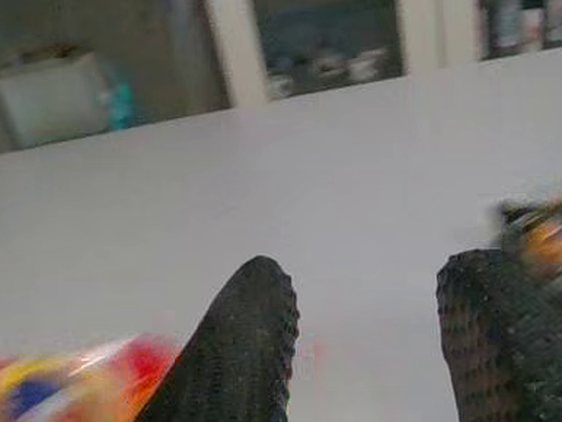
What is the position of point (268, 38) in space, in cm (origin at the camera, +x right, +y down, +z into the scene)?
(-1.9, -27.6, 96.5)

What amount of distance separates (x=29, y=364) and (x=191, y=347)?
8.45 inches

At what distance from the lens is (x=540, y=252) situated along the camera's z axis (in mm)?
226

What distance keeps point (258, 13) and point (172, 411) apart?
943 mm

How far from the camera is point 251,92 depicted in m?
0.973

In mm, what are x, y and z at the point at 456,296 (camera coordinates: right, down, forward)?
(27, 13, 88)

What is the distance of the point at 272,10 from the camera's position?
947 millimetres

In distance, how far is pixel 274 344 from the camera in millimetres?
74

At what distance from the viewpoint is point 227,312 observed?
0.258ft

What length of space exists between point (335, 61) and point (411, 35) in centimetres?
12.9

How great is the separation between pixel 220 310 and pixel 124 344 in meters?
0.204

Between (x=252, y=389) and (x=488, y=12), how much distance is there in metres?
1.061

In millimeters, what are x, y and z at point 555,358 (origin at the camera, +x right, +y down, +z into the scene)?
(30, 16, 63)

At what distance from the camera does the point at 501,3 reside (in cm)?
98.8

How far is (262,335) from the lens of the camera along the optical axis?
0.074 m

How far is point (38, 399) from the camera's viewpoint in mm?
237

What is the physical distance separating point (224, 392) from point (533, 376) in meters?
0.034

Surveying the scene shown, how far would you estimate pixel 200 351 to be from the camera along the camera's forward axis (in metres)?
0.072
